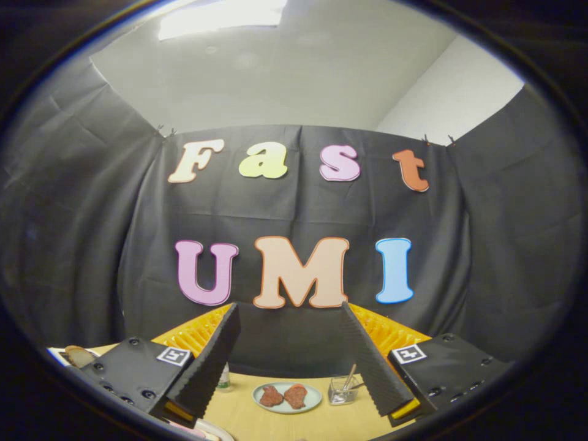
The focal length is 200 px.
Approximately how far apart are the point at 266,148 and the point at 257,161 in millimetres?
84

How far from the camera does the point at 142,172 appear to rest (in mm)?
791

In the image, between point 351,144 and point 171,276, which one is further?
point 351,144

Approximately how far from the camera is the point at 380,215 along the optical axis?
68.9 cm

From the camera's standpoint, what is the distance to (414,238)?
65.5cm

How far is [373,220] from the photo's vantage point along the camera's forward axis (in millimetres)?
685

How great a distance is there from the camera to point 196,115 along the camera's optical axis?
1.693 meters

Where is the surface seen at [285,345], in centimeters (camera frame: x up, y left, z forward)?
(-50.8, 3.0, 58.4)

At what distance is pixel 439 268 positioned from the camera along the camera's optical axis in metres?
0.589

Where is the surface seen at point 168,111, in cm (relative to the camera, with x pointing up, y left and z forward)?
(138.3, 136.2, 154.5)

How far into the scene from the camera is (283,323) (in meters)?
0.606

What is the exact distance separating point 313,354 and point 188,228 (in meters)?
0.727

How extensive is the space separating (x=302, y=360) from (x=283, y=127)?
113.1 cm

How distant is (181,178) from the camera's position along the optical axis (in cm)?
79.2

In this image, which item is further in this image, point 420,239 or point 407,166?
point 407,166

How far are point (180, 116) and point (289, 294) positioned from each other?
227.9 centimetres
